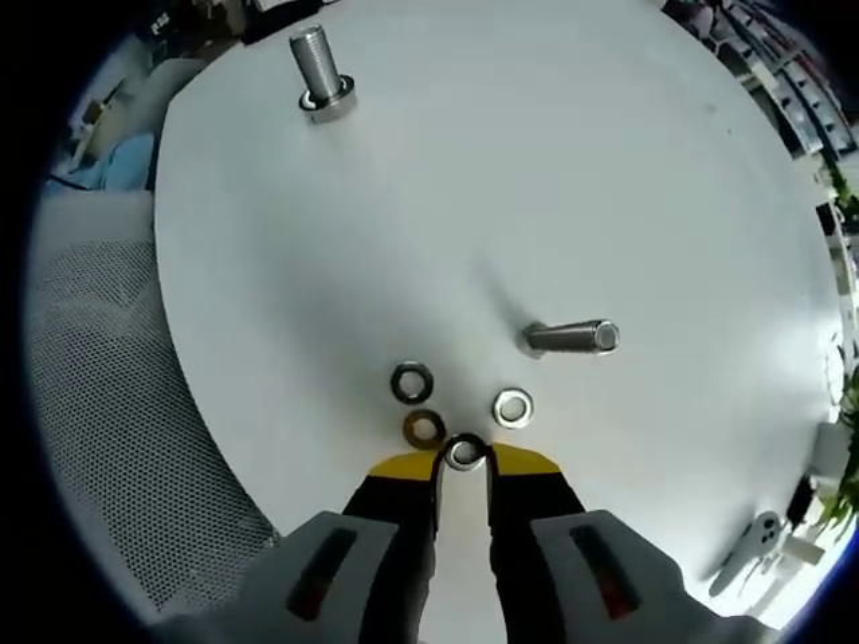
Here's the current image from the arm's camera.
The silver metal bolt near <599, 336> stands 0.058 meters high.
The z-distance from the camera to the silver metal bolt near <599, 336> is 0.067 meters.
